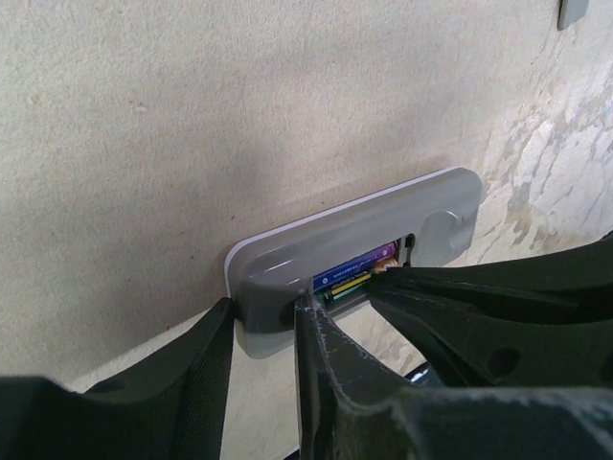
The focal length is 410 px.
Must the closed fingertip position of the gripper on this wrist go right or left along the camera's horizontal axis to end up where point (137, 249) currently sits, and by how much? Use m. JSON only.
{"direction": "left", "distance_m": 0.040}

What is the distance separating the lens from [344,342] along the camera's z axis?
100 mm

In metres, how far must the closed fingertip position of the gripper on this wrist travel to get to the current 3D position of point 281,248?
0.020

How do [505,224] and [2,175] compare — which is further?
[505,224]

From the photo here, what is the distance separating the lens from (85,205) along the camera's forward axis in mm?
115

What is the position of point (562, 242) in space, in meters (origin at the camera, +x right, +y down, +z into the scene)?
(0.202, 0.010, 0.329)

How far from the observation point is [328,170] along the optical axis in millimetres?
164

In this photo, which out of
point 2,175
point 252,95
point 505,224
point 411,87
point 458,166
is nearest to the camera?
point 2,175

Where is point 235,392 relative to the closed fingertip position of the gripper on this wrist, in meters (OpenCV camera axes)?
(-0.017, 0.044, 0.027)

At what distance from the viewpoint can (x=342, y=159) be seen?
0.545 feet

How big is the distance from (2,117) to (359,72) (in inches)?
4.58

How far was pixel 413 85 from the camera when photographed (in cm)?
17.6

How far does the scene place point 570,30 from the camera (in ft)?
0.761

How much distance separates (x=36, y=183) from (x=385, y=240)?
0.394 ft

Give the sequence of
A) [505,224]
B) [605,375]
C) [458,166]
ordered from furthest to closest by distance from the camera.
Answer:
[505,224]
[458,166]
[605,375]

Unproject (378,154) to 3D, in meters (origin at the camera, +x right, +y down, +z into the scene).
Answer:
(0.031, -0.032, 0.178)

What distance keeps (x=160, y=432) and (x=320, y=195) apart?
0.396 feet

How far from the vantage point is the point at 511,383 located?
0.086 metres

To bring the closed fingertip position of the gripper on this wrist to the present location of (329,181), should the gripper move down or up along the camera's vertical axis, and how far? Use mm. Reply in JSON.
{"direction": "up", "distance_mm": 45}

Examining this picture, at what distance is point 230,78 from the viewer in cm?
12.8

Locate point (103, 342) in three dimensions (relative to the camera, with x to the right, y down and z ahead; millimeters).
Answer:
(-67, 37, 132)

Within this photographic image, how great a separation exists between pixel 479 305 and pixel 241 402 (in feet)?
0.372

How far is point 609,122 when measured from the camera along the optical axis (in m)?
0.304

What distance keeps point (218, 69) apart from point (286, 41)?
2.6 centimetres

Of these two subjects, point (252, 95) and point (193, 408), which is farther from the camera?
point (252, 95)

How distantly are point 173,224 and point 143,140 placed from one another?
0.094 ft

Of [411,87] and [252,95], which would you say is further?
[411,87]
